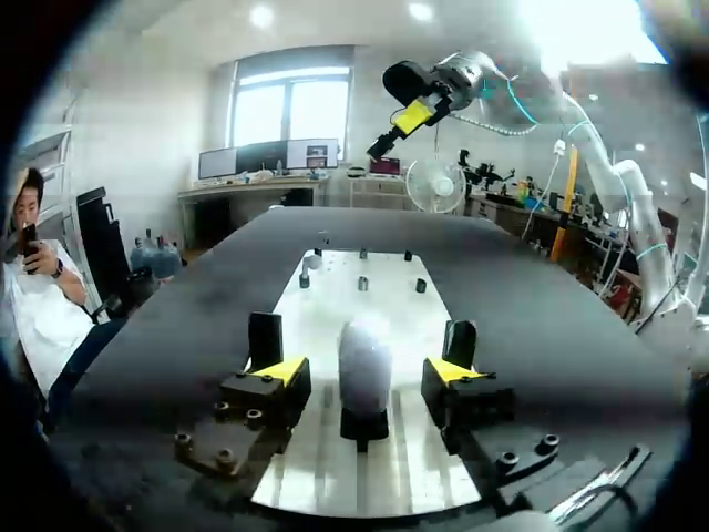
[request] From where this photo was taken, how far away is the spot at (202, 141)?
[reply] About 212.0 cm.
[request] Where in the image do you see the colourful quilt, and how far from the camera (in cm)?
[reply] No colourful quilt in view.
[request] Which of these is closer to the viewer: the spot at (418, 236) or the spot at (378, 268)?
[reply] The spot at (378, 268).
